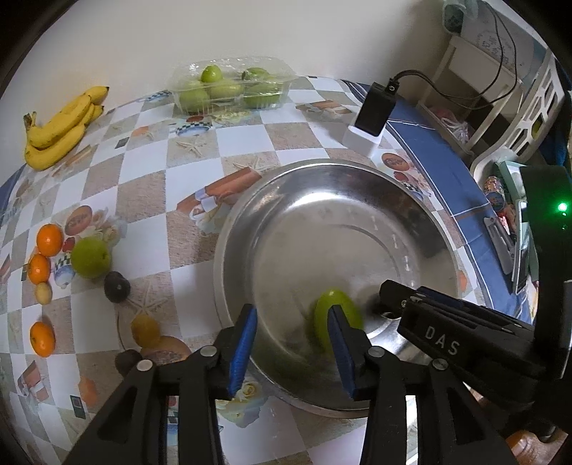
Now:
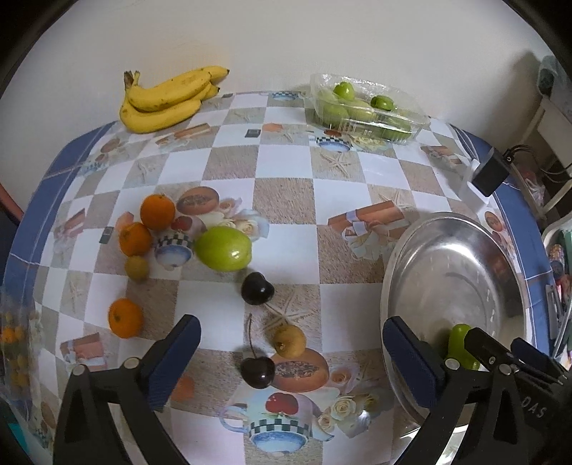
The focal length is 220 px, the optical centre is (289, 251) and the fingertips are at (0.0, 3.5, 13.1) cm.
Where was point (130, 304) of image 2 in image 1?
[41, 325]
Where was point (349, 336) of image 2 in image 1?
[205, 317]
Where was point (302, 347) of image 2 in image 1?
[157, 335]
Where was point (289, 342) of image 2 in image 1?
[138, 331]
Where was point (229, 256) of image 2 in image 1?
[88, 263]
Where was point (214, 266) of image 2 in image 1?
[83, 275]
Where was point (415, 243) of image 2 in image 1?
[266, 202]
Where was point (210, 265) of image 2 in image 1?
[81, 275]
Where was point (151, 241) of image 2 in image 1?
[49, 267]
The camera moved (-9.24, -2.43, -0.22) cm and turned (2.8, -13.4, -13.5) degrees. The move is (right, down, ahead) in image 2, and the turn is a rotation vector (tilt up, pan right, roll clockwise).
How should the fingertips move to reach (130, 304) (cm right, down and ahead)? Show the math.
Match in image 1: (41, 325)
Lens distortion: too large to triangulate
Depth by eye ≈ 15.7 cm
Right of the camera ≈ -14.5 cm
Down from the camera ≈ 4.8 cm
Offset = (right, down, depth) - fingertips = (-14.5, 4.8, 15.7) - (0.0, 3.5, 13.1) = (-14.5, 1.3, 2.6) cm
Between the fingers? no
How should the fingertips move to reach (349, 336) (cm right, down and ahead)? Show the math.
Match in image 1: (205, 317)
Lens distortion: too large to triangulate
Depth by eye ≈ 17.7 cm
Right of the camera ≈ 5.2 cm
Down from the camera ≈ 7.4 cm
Offset = (right, down, depth) - fingertips = (5.2, 7.4, 17.7) - (0.0, 3.5, 13.1) = (5.2, 3.9, 4.6) cm
Between the fingers? no
